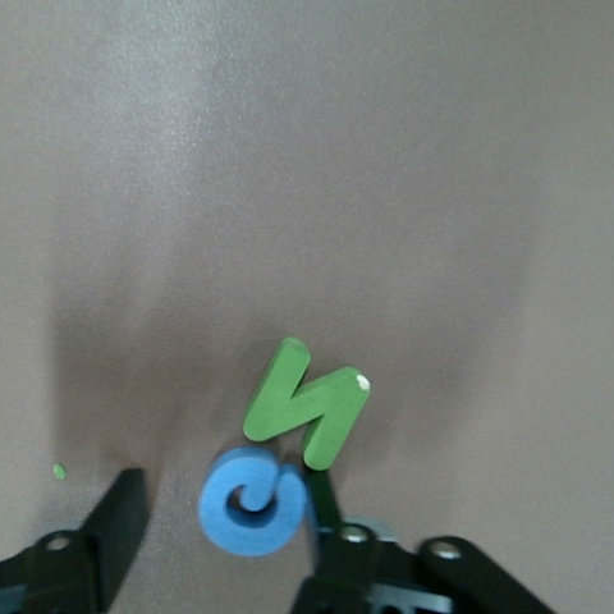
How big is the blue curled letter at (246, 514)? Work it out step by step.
Actual size: about 3.1 cm
Edges: (229, 550), (275, 457)
Size in pixels = sqrt((275 - 229)^2 + (550 - 457)^2) = 104 px
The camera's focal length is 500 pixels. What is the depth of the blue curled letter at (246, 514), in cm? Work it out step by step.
Distance = focal length * actual size / size in pixels = 500 * 3.1 / 104 = 14.9 cm
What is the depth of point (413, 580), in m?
0.104
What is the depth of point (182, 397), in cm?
15.2
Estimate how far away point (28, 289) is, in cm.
14.7
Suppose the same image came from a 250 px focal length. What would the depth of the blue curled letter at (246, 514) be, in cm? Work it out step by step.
Distance = focal length * actual size / size in pixels = 250 * 3.1 / 104 = 7.5 cm
